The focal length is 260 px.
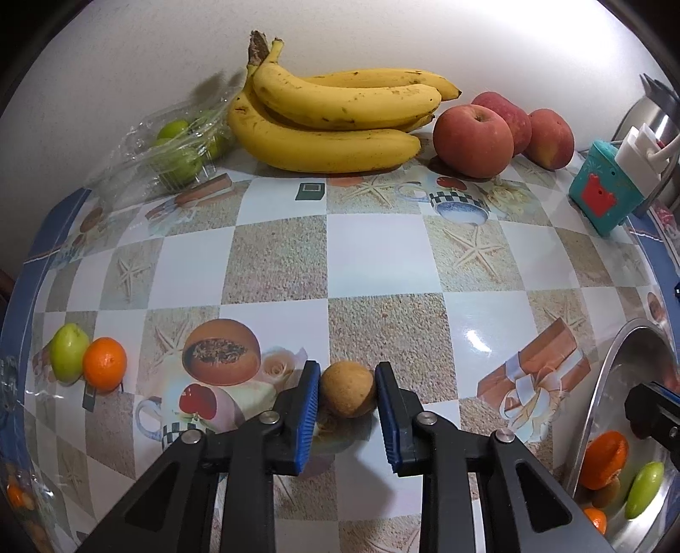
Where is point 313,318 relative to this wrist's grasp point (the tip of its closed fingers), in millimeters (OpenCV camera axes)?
(-17, -24, 12)

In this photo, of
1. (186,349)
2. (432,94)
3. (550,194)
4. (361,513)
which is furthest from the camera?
(550,194)

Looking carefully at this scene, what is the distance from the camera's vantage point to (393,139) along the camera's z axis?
175mm

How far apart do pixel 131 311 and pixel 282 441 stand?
16.3 centimetres

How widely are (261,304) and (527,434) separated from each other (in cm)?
17.7

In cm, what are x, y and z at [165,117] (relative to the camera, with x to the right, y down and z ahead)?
(-23.5, -23.9, 21.8)

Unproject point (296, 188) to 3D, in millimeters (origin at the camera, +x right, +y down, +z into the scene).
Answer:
(-37, -87, 188)

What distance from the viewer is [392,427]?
0.255ft

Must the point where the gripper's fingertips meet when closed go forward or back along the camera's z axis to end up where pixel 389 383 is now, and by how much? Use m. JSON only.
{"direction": "back", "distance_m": 0.029}

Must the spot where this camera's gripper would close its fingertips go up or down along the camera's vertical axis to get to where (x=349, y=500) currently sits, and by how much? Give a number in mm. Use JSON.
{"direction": "down", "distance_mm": 66}

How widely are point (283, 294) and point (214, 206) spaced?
109 millimetres

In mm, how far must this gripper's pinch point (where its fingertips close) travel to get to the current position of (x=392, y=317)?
38

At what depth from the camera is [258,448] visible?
0.064 metres

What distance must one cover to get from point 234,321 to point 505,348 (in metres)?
0.161

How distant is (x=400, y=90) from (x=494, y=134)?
0.272 feet

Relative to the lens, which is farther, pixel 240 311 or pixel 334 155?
pixel 334 155

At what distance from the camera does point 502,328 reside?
137mm

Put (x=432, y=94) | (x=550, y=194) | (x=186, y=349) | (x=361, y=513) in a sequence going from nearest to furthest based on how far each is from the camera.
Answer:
(x=361, y=513) → (x=186, y=349) → (x=432, y=94) → (x=550, y=194)

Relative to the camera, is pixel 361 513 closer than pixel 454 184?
Yes

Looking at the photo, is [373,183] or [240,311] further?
[373,183]

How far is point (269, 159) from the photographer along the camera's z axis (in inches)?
7.27

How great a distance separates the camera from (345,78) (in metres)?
0.170

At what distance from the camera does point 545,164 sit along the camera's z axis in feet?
0.700

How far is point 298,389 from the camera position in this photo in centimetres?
9.6

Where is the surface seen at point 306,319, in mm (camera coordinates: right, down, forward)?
(-21, 11, 143)

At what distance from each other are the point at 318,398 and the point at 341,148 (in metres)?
0.172

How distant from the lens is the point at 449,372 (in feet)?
0.419
